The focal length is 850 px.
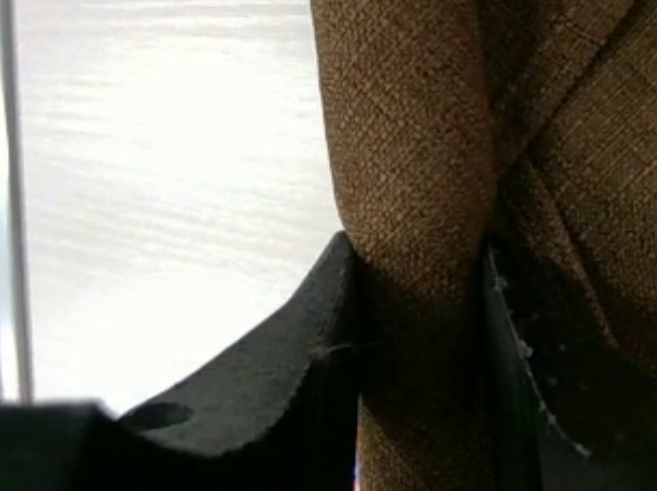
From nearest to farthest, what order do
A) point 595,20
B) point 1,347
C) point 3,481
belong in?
point 3,481 < point 595,20 < point 1,347

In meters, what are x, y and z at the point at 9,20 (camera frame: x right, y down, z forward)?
(-0.084, -0.060, 0.228)

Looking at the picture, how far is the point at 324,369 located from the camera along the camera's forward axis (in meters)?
0.098

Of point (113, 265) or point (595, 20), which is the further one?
point (113, 265)

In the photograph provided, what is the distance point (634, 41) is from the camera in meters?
0.127

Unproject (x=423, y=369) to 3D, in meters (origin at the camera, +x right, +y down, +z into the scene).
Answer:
(0.015, 0.020, 0.137)

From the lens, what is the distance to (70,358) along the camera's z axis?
24.5 centimetres

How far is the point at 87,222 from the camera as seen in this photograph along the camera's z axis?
0.228m

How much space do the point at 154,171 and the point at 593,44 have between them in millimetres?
117

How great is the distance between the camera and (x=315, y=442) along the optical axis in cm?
9.0

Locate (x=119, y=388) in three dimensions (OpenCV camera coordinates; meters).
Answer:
(-0.054, 0.037, 0.235)

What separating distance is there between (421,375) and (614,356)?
0.148 ft

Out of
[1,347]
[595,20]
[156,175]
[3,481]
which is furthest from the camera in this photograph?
[1,347]

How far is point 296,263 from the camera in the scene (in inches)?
7.34

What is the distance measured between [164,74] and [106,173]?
0.034 m

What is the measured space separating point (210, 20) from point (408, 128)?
0.078 meters

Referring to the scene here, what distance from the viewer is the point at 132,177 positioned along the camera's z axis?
0.700 feet

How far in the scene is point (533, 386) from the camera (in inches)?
3.49

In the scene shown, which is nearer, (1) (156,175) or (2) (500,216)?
(2) (500,216)

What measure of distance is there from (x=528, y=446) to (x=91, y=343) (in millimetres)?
173

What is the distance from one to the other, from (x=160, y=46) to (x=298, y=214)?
53mm

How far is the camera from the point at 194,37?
0.190 metres

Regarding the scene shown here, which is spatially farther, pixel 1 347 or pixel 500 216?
pixel 1 347
